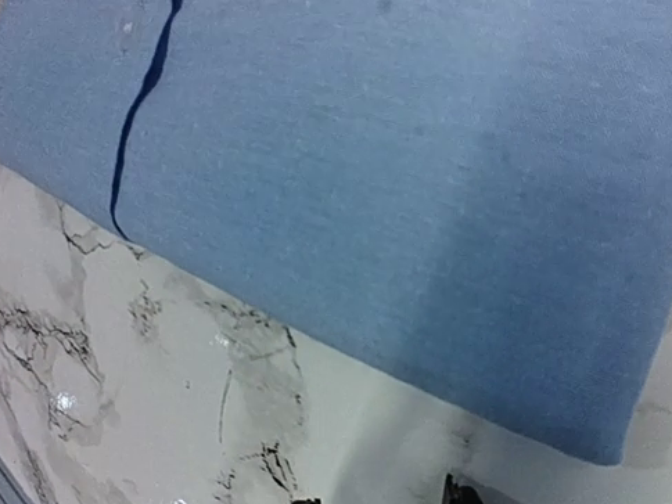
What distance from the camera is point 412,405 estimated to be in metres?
0.097

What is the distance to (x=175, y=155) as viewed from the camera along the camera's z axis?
9.8cm

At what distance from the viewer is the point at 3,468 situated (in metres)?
0.214

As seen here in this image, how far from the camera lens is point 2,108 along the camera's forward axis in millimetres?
150

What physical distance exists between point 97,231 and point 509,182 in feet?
0.437

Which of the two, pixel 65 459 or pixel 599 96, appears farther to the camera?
pixel 65 459

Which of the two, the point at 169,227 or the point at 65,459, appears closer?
the point at 169,227

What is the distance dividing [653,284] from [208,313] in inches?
4.09

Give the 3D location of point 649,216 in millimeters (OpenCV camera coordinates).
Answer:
(47, -6, 61)

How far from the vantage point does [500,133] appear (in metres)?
0.071

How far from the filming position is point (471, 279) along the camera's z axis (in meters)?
0.073

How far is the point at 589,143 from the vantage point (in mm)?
64

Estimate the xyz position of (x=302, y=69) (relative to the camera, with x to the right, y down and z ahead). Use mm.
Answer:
(-6, -34, 85)

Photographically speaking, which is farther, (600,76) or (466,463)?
(466,463)

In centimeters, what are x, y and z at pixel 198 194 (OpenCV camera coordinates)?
(-2.8, -1.2, 9.6)

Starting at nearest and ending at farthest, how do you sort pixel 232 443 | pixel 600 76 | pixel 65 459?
pixel 600 76, pixel 232 443, pixel 65 459

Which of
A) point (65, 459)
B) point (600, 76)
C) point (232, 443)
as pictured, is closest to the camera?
point (600, 76)

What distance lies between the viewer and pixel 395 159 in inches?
3.11

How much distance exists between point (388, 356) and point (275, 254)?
0.029 meters

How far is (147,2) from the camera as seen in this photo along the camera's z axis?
10.3cm

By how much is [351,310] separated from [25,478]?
22.8 centimetres

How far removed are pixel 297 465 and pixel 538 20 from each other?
0.363 feet
